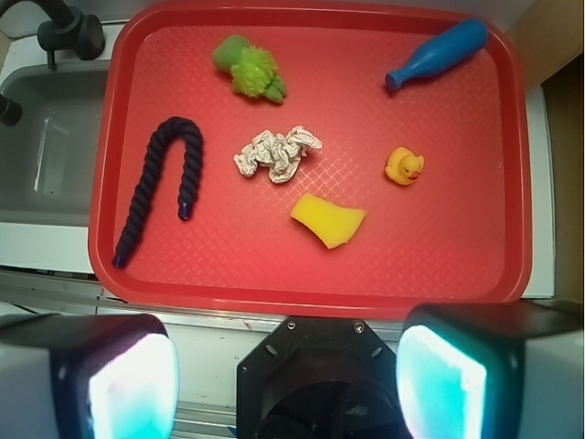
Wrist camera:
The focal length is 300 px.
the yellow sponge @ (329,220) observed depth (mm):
270
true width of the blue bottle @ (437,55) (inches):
1.3
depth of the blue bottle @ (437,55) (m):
0.275
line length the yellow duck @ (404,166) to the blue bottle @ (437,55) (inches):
4.5
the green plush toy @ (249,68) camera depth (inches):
11.1
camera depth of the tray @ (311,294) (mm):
280
